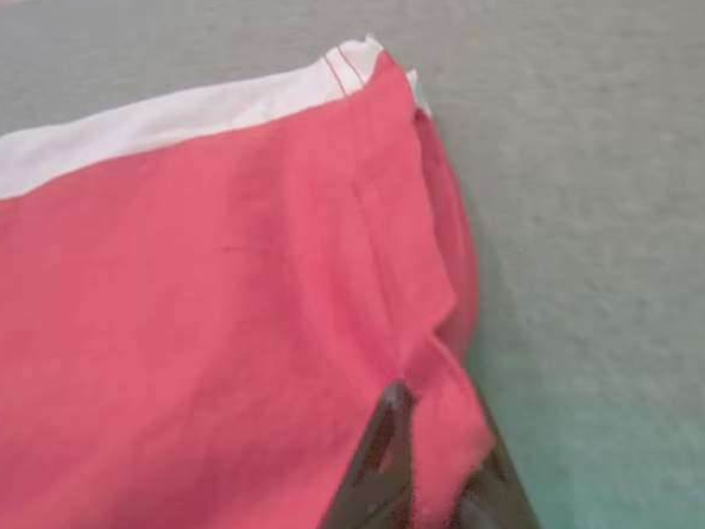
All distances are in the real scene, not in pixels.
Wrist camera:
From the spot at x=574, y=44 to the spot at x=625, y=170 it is 0.055 m.
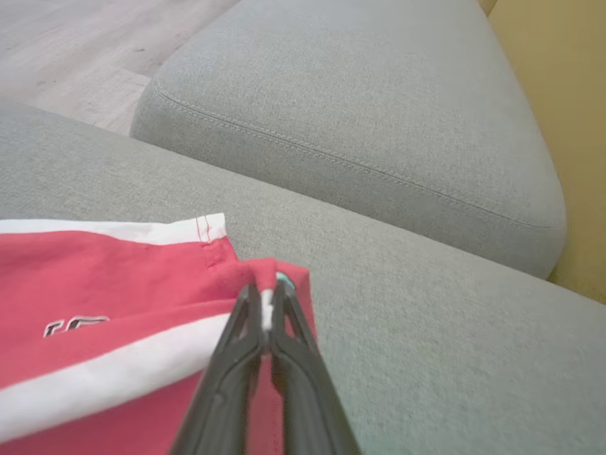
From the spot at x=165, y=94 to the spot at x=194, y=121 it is 0.052 m.
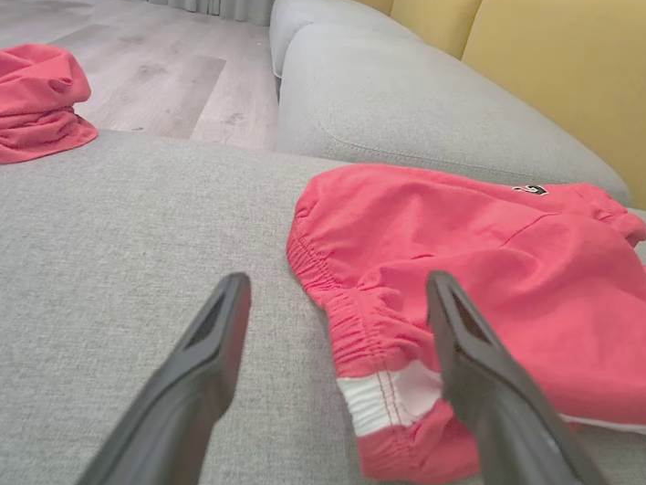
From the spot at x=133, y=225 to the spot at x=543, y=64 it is 1.160 m.
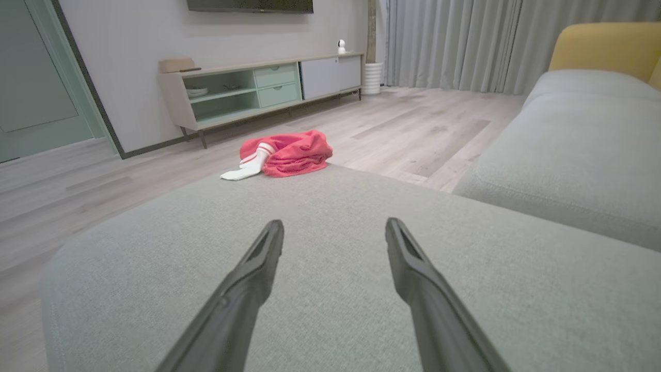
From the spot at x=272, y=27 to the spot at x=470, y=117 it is 1.941 m.
